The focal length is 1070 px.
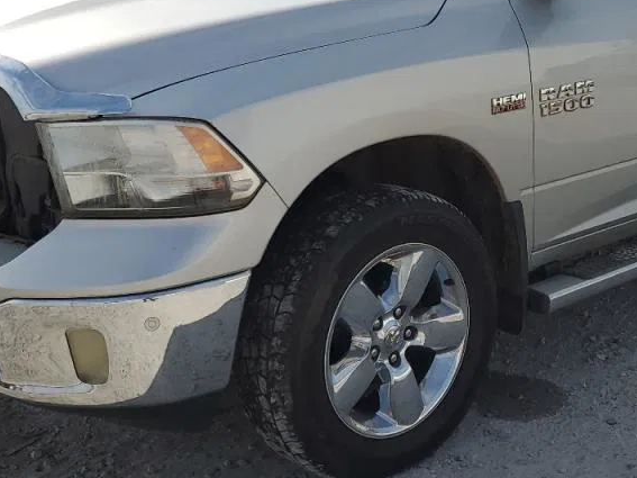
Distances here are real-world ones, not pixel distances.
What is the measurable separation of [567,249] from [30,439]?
186 centimetres

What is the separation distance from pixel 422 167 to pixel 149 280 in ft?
3.78

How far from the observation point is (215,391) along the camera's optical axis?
9.44 ft

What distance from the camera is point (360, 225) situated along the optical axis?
2949 millimetres

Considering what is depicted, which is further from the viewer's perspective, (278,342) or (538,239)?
(538,239)

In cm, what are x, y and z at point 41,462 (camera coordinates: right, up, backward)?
(-84, -68, -354)

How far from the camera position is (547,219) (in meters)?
3.51

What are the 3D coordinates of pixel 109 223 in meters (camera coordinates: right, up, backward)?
(-0.51, 0.04, -2.75)

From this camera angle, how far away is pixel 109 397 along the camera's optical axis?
280 cm

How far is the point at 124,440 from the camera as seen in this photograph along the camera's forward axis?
3644 millimetres

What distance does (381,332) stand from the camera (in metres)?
3.13

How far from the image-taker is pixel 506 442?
11.3 feet

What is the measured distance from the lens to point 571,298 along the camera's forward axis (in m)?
3.50

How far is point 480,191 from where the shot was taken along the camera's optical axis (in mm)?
3446

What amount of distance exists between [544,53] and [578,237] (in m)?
0.70

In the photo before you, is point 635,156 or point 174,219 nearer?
point 174,219

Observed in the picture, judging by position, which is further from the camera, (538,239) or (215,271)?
(538,239)

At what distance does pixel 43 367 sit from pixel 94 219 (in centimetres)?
38

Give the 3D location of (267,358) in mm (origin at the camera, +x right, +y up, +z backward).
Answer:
(-126, -308, -2902)

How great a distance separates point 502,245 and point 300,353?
3.04 ft

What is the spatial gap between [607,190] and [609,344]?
0.75 m
